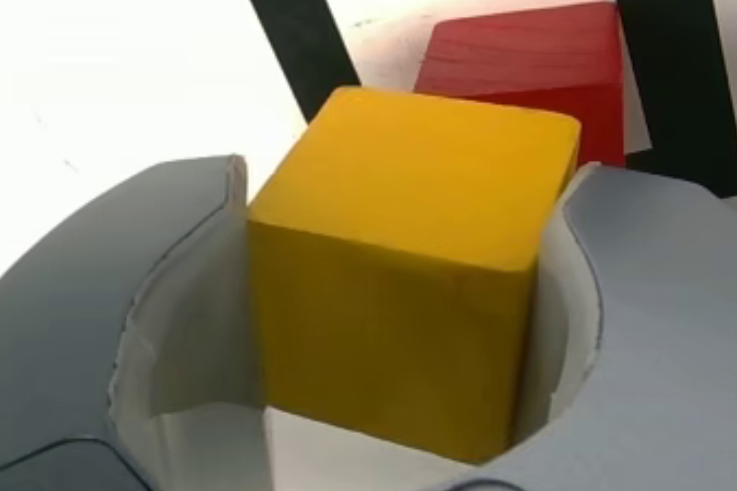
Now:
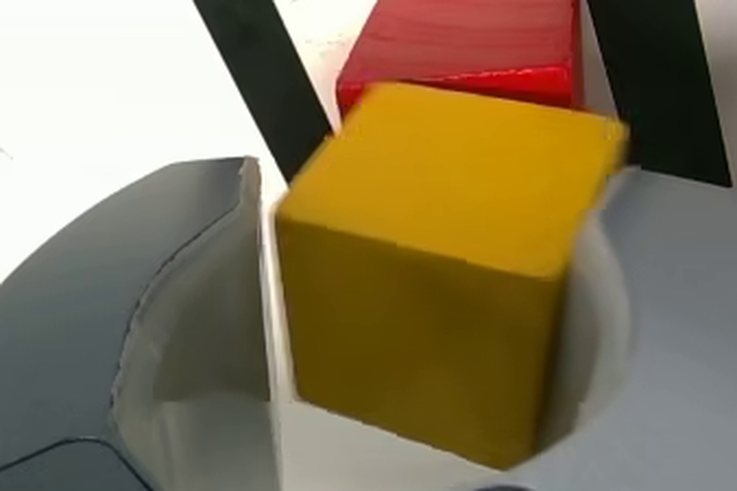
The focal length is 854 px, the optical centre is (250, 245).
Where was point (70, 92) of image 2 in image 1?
[139, 109]
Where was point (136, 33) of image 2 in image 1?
[206, 55]
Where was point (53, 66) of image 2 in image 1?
[124, 85]
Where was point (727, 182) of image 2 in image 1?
out of view
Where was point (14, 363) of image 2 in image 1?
on the gripper
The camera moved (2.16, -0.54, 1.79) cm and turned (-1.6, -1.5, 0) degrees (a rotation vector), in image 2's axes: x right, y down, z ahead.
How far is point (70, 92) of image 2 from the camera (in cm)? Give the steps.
In image 1: (139, 109)
Lens distortion: small
With the camera's turn undone = (139, 109) rotated by (1.6, 1.5, 0) degrees = (161, 85)
Disparity in x = 161 - 70 = 91 px
Pixels from centre = 161 - 250 = -89 px
Depth = (focal length × move right - pixels from centre × move ahead) / disparity = (854 × 2.16 - (-89) × 1.79) / 91 = (1844.64 - (-159.31)) / 91 = 2003.95 / 91 = 22.0 cm
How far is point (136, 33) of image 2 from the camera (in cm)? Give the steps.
In image 1: (206, 55)
Lens distortion: small
With the camera's turn undone = (206, 55) rotated by (1.6, 1.5, 0) degrees = (228, 30)
Disparity in x = 228 - 136 = 92 px
Pixels from centre = 228 - 250 = -22 px
Depth = (focal length × move right - pixels from centre × move ahead) / disparity = (854 × 2.16 - (-22) × 1.79) / 92 = (1844.64 - (-39.38)) / 92 = 1884.02 / 92 = 20.5 cm
